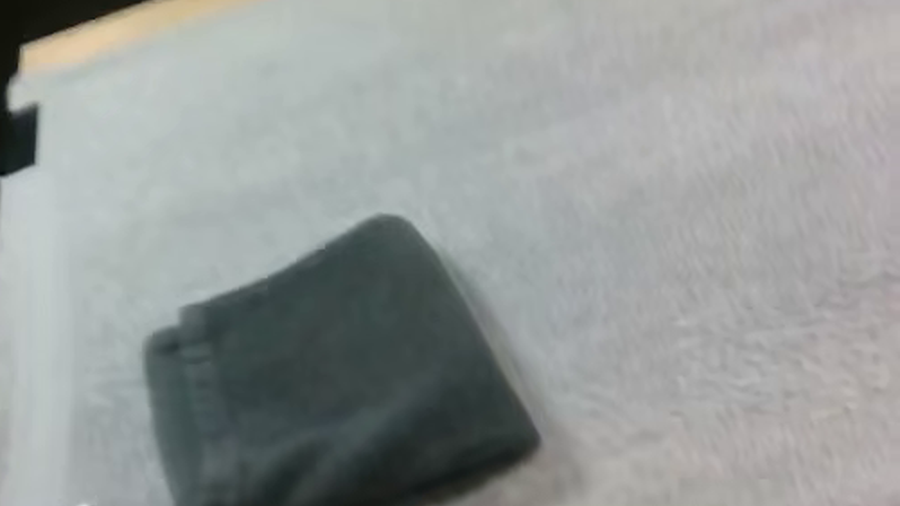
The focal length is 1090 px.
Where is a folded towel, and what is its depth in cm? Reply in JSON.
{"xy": [326, 395], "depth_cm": 43.8}
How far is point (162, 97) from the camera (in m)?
0.66
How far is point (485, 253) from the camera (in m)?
0.50
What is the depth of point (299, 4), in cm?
68.1
